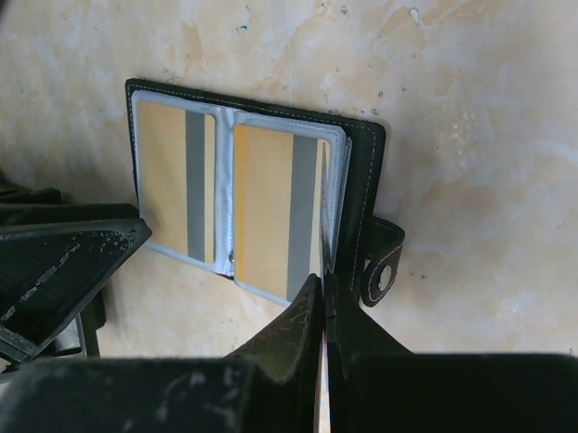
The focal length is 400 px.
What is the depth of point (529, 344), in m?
0.169
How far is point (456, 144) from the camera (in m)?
0.160
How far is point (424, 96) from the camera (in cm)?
16.0
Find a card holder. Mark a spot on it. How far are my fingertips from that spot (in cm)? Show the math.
Where the fingertips would meet: pixel (327, 281), depth ~ 14.9 cm
Card holder: pixel (257, 172), depth ~ 19.5 cm
Ahead = object depth - fingertip depth = 19.5 - 14.9 = 4.6 cm
Right of the fingertips ~ -3.5 cm
Down from the fingertips ~ -4.6 cm
Total distance = sqrt(ahead**2 + right**2 + down**2) = sqrt(4.6**2 + (-3.5)**2 + (-4.6)**2) = 7.4 cm
